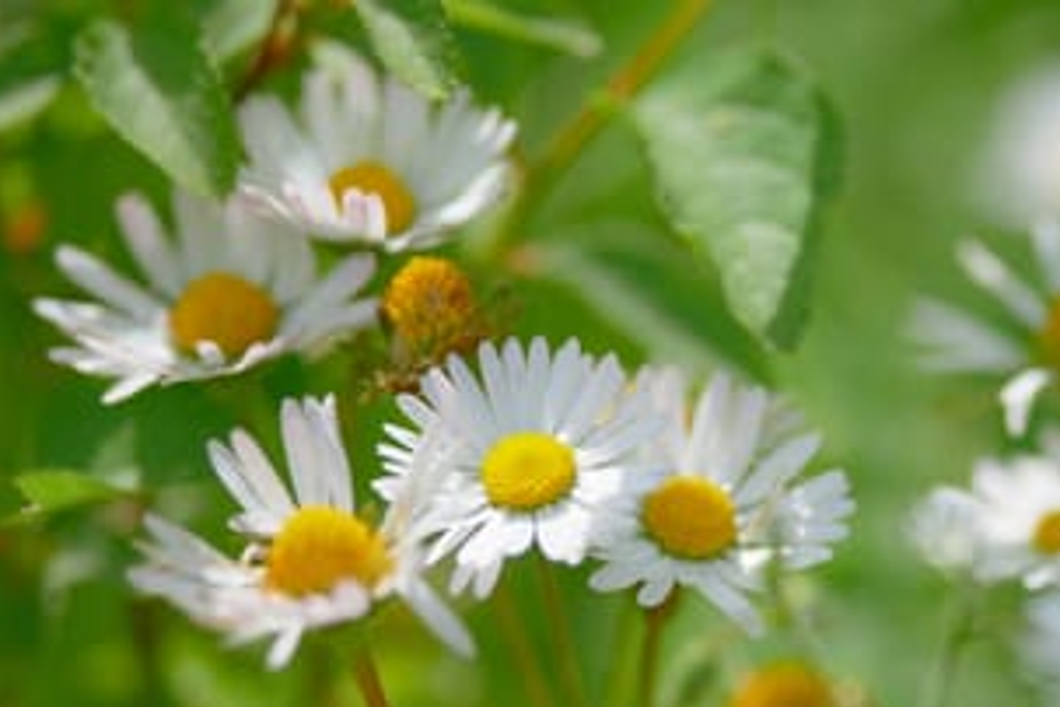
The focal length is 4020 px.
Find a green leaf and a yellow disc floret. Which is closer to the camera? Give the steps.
Green leaf: at (746, 176), depth ~ 35.9 cm
Yellow disc floret: at (323, 554), depth ~ 31.3 cm
Compare the depths: 31.3 < 35.9
Closer: yellow disc floret
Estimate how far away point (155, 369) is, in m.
0.340
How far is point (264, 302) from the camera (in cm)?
34.8
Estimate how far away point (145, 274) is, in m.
0.358
